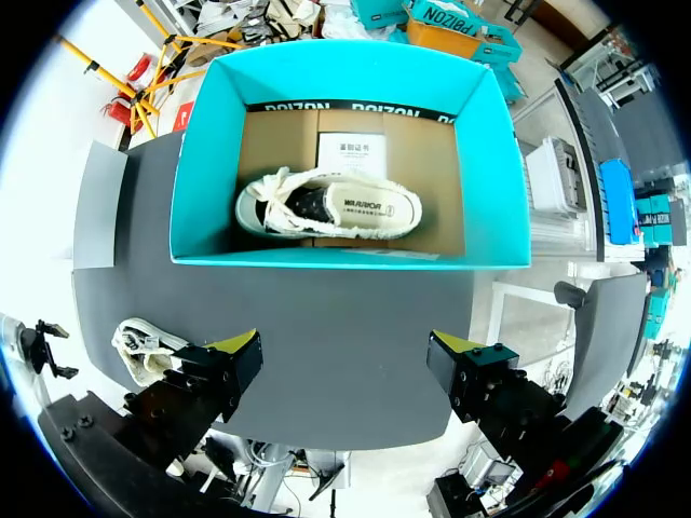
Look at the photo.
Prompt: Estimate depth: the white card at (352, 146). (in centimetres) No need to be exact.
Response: 35 centimetres.

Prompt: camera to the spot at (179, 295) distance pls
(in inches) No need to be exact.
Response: 14 inches.

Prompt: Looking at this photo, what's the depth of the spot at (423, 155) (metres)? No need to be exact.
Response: 0.34 metres.

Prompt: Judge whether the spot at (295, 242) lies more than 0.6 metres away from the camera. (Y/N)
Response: N.

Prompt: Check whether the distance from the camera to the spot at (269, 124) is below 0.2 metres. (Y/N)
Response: N.

